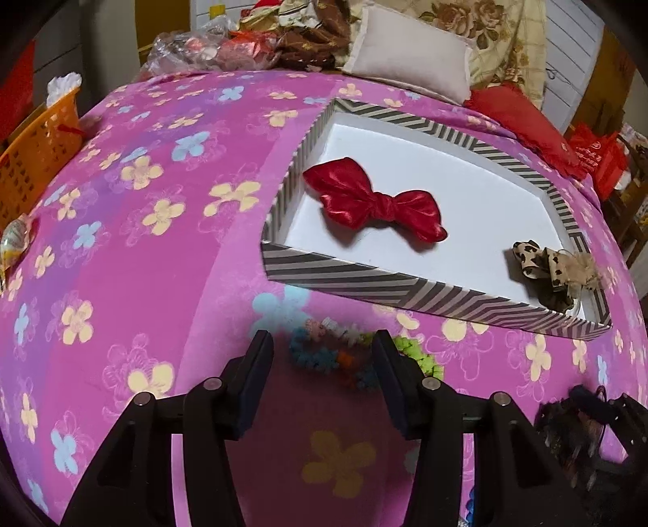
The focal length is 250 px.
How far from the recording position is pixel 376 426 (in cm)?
10.7

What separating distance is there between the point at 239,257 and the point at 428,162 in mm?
217

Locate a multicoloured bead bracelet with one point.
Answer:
(324, 357)

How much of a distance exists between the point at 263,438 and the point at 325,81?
529 millimetres

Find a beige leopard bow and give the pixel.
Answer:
(555, 272)

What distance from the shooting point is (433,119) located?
30.1 cm

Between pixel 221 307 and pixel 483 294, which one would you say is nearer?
pixel 483 294

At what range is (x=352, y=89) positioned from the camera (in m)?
0.350

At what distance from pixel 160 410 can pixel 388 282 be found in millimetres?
114

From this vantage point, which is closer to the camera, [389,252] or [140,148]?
[389,252]

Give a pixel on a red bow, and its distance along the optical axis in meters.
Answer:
(373,203), 0.158 meters

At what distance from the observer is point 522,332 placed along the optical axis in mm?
143

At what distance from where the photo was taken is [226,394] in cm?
7.2

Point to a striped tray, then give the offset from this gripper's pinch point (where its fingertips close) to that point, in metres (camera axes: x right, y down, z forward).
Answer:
(365, 280), offset (0.020, -0.031, -0.008)

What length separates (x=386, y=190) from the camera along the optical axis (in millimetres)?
200

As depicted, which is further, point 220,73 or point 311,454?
point 220,73

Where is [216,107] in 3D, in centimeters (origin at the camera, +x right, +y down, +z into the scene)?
(-15.9, -24.3, 28.3)

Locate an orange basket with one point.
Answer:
(37, 154)

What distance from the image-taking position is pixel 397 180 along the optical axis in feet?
0.689

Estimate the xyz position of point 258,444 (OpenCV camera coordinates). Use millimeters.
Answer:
(-32, 84, 97)

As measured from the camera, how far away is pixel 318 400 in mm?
113

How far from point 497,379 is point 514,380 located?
0.017m
